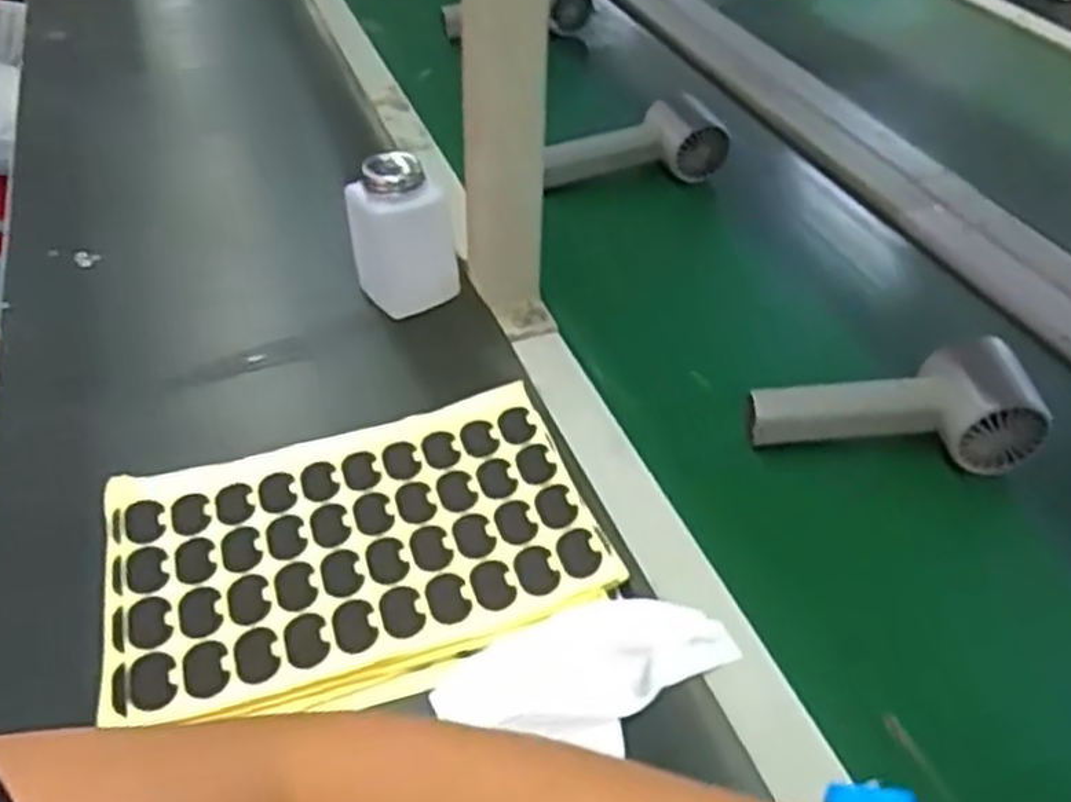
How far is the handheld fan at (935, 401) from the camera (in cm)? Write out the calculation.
Endpoints: (752, 445), (1030, 378)
Real span ≈ 15.9 cm
Apparent span = √((1030 - 752)² + (445 - 378)²) = 286 px
Focal length ≈ 990 px
Distance = focal length × real span / apparent span = 990 × 15.9 / 286 = 55.0 cm
